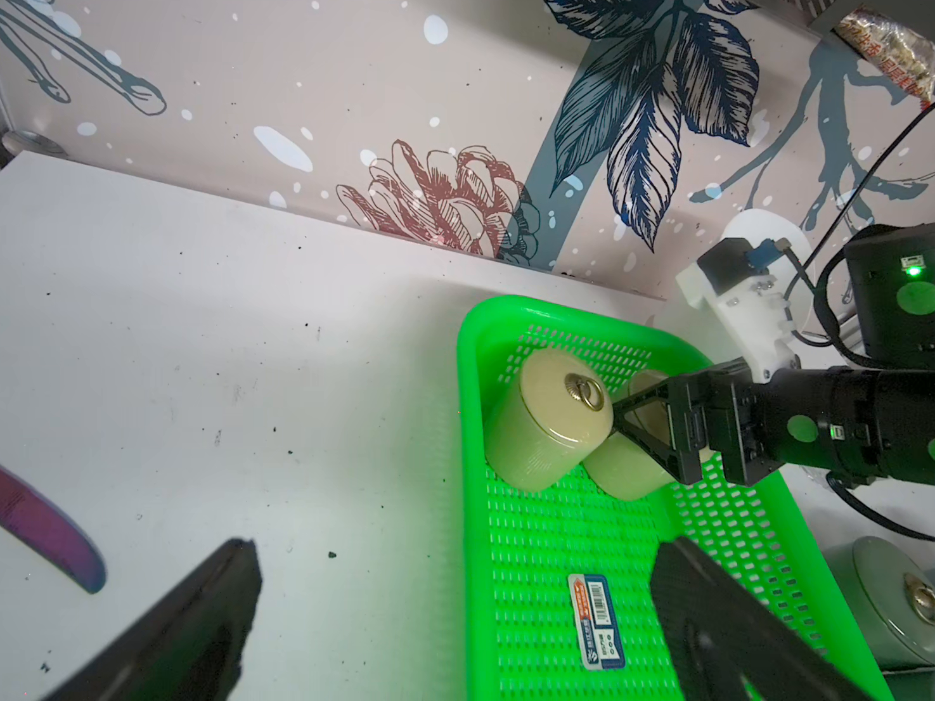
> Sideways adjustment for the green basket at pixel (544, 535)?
Should be 67 mm right.
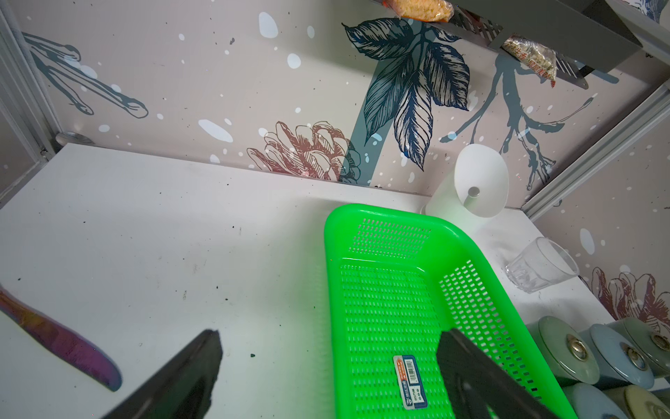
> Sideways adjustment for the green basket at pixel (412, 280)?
Should be 144 mm right.
